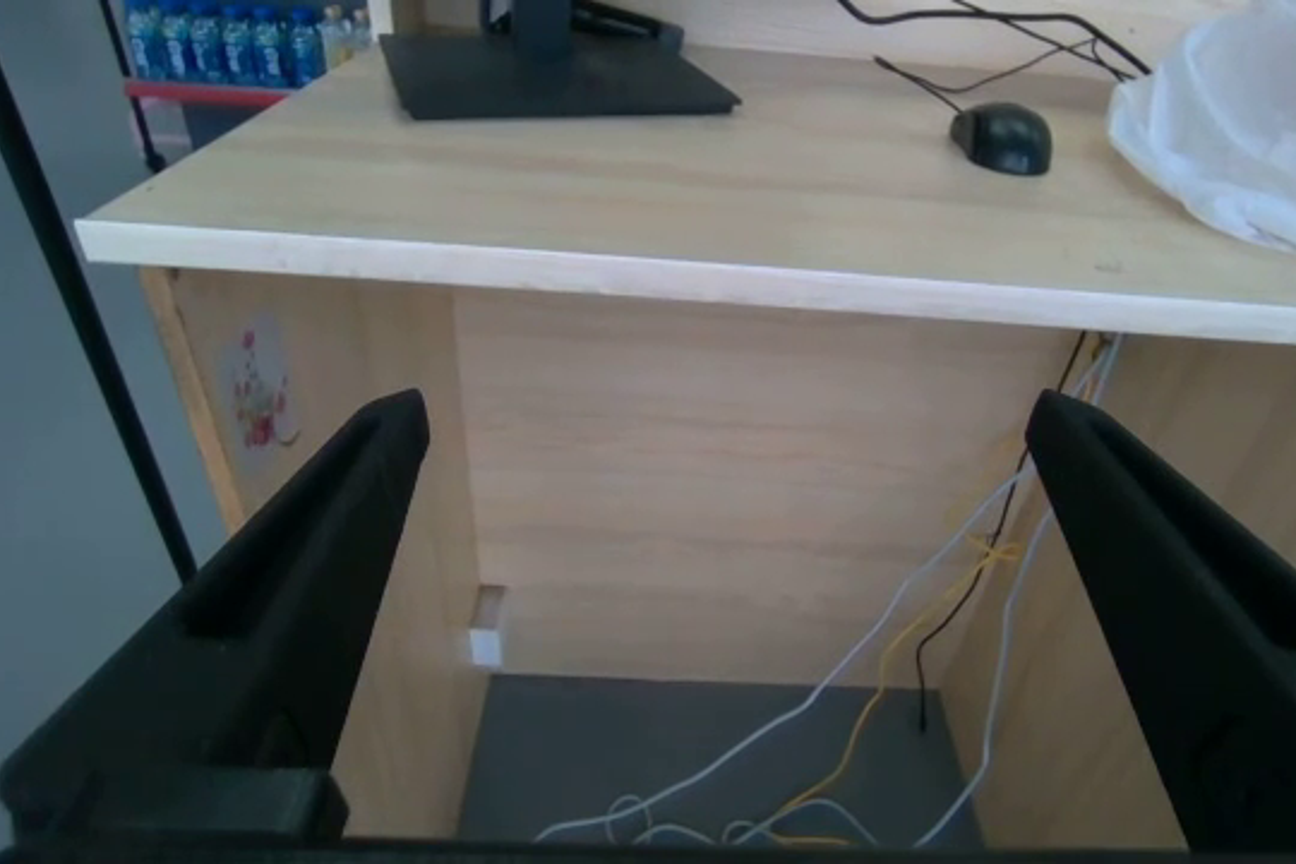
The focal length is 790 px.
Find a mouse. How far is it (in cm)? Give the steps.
Position in the image: (999, 130)
Edges: (954, 139), (1050, 139)
Span in the image = 1050 - 954 = 96 px
Real span ≈ 5.8 cm
Distance = focal length · real span / span in the image = 790 · 5.8 / 96 = 47.7 cm
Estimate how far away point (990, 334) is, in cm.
88.1
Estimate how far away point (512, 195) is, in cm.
40.3
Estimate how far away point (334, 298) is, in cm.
54.7
